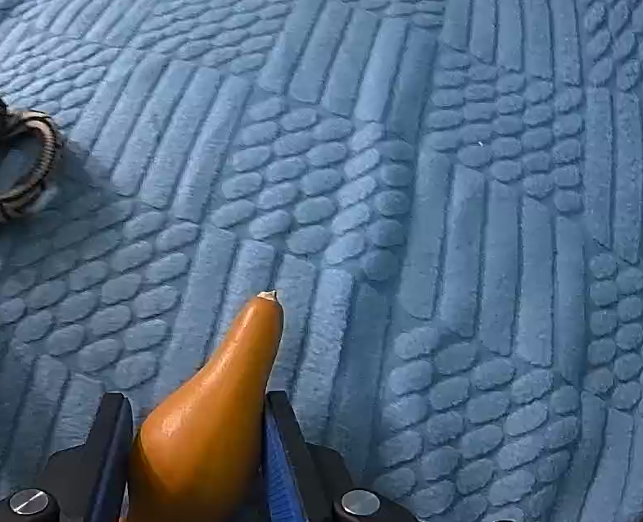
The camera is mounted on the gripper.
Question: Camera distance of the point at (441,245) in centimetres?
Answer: Approximately 15.4 centimeters

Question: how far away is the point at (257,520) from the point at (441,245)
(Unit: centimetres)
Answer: Approximately 9.5 centimeters

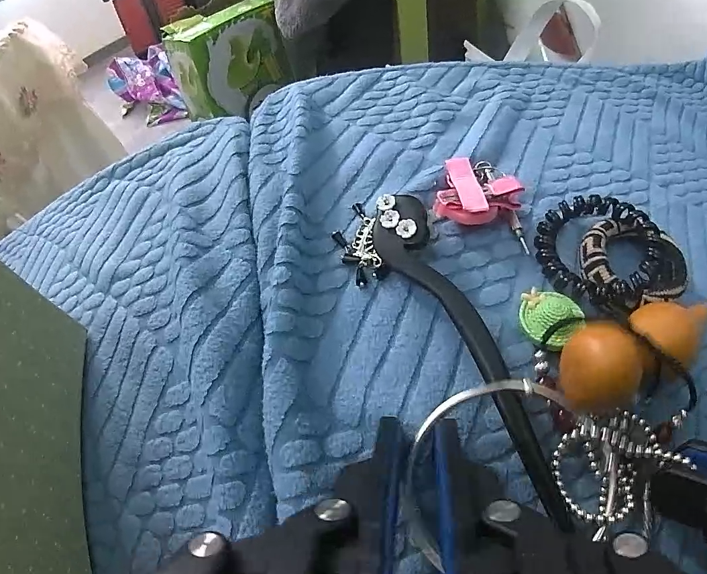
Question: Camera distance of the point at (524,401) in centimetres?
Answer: Approximately 12.4 centimeters

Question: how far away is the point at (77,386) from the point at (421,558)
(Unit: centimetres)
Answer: Approximately 15.5 centimeters

